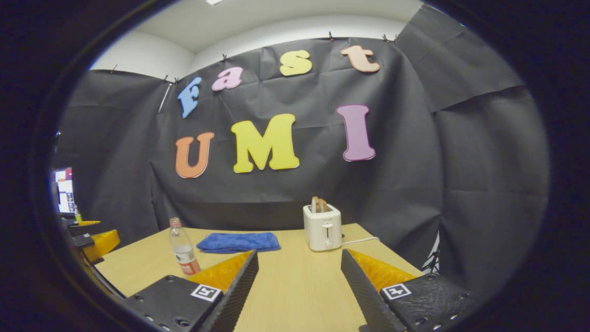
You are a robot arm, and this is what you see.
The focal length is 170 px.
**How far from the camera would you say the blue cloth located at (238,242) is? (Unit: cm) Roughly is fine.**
68cm

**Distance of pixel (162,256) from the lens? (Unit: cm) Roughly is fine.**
49cm

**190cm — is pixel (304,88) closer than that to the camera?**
yep

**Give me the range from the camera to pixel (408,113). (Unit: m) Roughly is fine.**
0.75m

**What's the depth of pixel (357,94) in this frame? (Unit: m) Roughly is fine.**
0.81m

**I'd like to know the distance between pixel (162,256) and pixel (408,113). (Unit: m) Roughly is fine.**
1.45m

